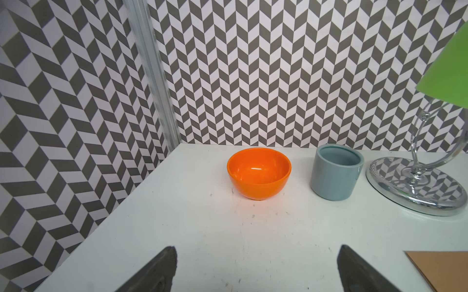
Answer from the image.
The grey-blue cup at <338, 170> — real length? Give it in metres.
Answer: 0.103 m
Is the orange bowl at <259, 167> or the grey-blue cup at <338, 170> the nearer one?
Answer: The grey-blue cup
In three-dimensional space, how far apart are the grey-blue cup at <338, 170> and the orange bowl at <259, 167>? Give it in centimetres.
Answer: 16.4 cm
